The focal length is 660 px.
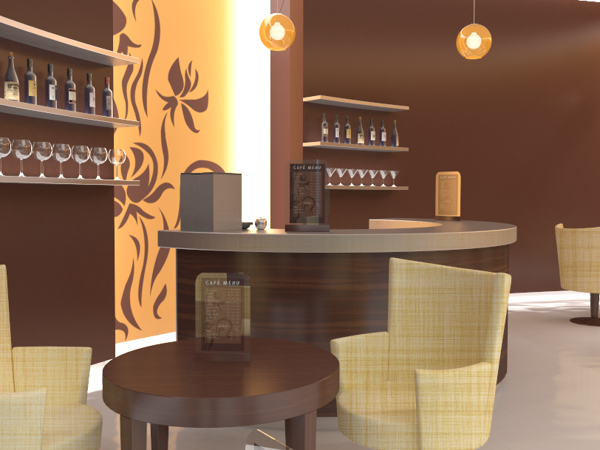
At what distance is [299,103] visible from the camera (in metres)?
6.53

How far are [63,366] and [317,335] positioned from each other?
1376 mm

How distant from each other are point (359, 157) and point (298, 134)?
83 centimetres

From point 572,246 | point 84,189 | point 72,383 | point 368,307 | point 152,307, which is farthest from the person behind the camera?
point 572,246

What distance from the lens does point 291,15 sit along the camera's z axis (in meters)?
6.58

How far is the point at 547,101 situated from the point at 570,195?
1.23 m

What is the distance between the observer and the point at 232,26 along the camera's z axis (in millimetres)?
6766

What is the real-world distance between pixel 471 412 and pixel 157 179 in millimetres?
4319

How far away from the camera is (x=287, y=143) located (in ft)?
25.1

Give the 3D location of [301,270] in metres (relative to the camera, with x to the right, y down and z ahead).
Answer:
(0.01, 0.25, 3.59)

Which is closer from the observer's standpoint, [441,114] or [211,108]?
[211,108]

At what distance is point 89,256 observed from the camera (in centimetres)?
465

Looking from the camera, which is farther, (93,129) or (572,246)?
(572,246)

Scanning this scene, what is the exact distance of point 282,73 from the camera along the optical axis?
766 cm

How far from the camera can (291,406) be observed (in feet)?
6.99

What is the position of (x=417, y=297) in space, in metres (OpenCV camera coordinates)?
(0.54, 0.33, 3.01)

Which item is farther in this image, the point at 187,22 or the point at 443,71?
the point at 443,71

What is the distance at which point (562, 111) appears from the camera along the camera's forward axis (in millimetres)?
8220

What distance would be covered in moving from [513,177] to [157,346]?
633cm

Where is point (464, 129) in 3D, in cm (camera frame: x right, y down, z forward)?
(196, -114, 777)

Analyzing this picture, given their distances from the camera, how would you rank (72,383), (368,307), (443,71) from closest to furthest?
1. (72,383)
2. (368,307)
3. (443,71)

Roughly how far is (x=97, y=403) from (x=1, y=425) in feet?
7.01

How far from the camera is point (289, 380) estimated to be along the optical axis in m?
2.23
